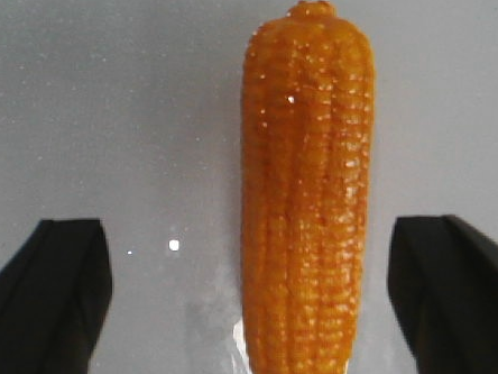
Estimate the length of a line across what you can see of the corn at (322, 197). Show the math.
True span ≈ 3.9 cm
Endpoints: (242, 197), (367, 197)
Apparent span = 367 - 242 = 125 px
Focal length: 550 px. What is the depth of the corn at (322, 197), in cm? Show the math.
Depth = focal length * true span / apparent span = 550 * 3.9 / 125 = 17.2 cm
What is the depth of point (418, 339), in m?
0.10
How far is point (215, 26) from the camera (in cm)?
20.5
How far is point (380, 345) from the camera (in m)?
0.21
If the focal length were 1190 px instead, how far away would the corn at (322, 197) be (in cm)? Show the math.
Depth = focal length * true span / apparent span = 1190 * 3.9 / 125 = 37.1 cm
